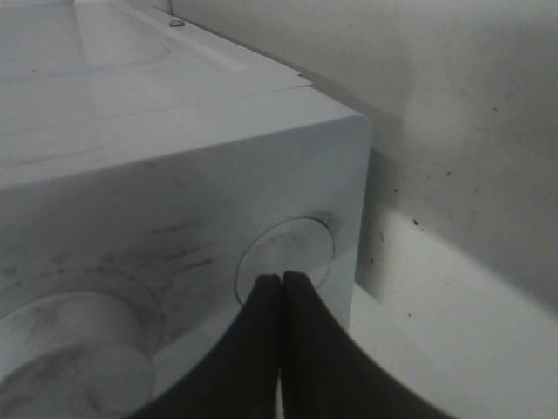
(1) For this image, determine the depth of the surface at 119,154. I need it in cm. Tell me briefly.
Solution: Close to 10 centimeters.
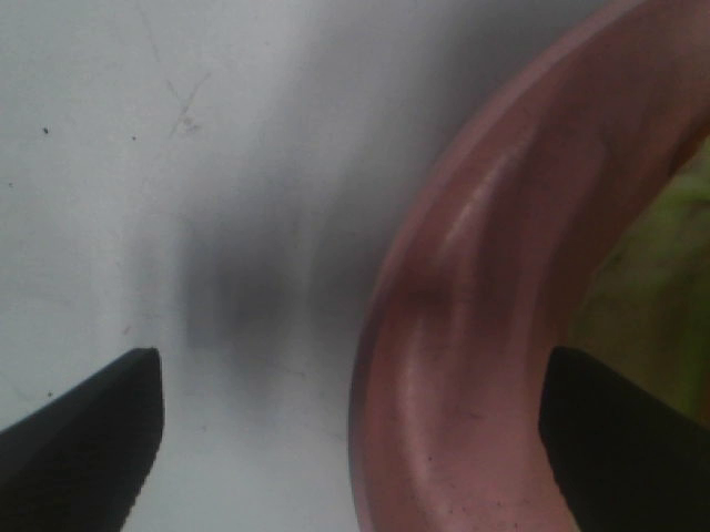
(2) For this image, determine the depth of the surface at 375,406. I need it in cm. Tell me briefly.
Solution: Close to 15 centimeters.
